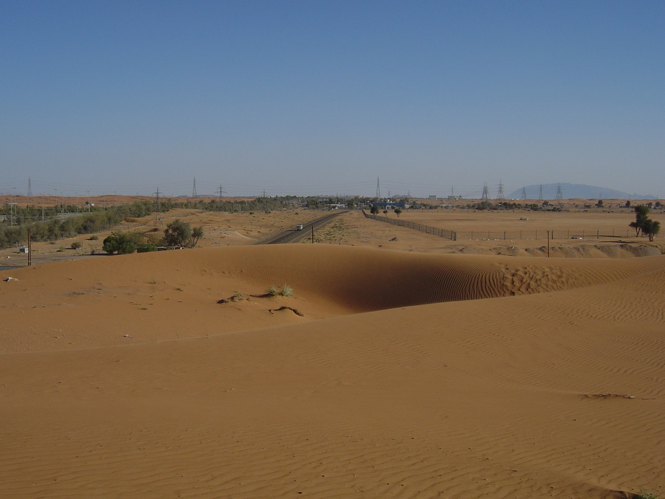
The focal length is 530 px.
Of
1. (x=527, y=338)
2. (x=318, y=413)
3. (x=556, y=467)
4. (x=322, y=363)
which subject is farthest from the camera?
(x=527, y=338)

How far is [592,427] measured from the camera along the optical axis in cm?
862

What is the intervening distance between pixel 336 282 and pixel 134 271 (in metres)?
11.4

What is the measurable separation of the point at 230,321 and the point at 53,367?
974cm

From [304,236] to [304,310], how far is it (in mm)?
42087

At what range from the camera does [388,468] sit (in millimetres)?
6530

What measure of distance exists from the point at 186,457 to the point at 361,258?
28.0 m

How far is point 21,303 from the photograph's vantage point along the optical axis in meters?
21.2

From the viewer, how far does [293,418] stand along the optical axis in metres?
8.60

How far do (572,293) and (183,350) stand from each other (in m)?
16.9

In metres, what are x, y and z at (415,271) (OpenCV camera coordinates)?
(4.88, 1.30, 31.49)

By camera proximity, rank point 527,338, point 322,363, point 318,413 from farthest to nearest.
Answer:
point 527,338, point 322,363, point 318,413

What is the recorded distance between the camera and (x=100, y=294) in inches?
939

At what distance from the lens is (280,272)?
3241cm

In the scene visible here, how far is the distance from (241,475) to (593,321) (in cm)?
1614

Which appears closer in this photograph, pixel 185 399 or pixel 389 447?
pixel 389 447

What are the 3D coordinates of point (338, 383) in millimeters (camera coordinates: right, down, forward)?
(134, 2913, 11658)

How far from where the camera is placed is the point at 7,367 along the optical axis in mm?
12285

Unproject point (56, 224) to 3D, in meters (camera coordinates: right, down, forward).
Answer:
(-37.55, -3.31, 71.76)

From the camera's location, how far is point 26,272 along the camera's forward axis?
27668mm

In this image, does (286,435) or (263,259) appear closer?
(286,435)

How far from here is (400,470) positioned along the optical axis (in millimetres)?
6490

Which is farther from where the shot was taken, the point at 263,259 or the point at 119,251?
the point at 119,251
